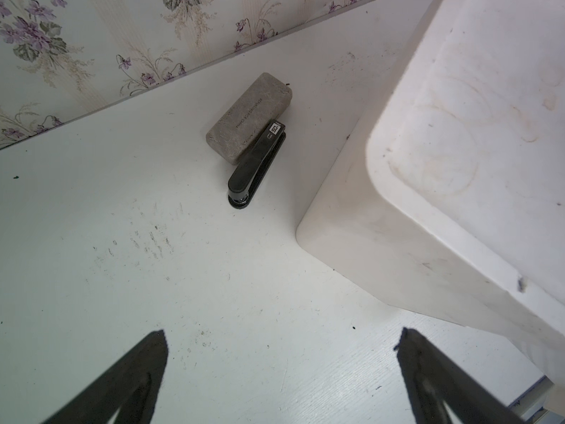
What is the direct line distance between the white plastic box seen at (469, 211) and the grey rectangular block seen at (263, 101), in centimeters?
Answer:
Around 35.5cm.
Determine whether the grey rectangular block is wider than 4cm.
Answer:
Yes.
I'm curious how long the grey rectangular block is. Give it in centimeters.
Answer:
Around 16.2cm.
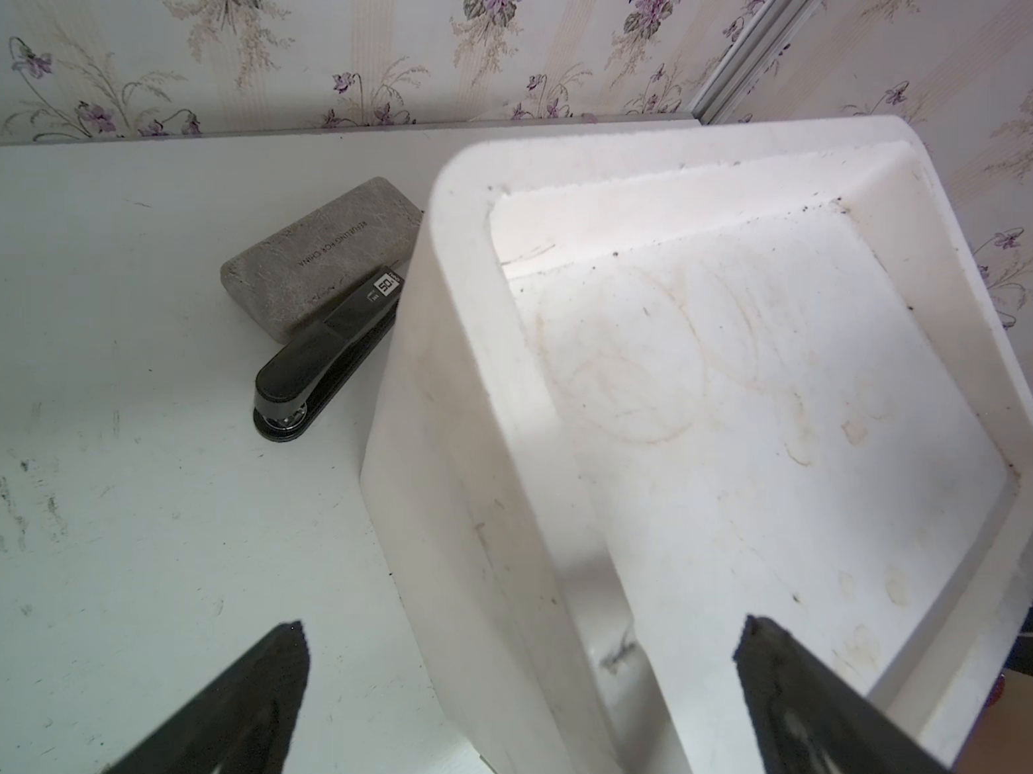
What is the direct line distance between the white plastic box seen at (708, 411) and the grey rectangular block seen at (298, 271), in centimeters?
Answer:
Around 31.2cm.
